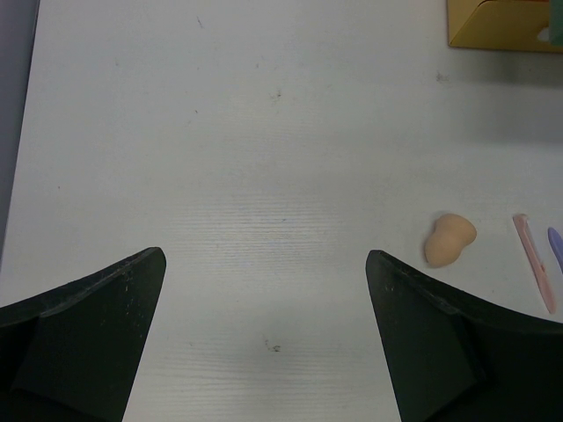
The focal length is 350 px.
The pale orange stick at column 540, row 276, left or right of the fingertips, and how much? Right 11.0in
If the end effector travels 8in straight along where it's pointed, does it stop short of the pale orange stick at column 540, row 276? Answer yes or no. No
